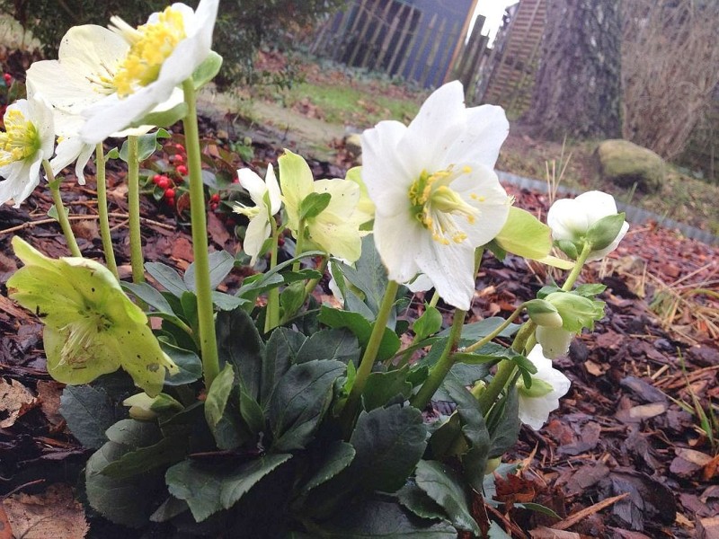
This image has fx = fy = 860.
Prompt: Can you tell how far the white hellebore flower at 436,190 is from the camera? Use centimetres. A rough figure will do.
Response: 29 centimetres

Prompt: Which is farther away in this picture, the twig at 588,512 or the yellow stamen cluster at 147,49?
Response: the twig

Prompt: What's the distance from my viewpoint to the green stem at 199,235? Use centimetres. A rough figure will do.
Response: 28 centimetres

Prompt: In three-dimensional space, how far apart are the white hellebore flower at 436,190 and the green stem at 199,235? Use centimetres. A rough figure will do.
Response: 8 centimetres

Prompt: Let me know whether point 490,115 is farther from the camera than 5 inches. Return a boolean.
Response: true

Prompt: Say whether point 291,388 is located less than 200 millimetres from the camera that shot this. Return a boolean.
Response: false

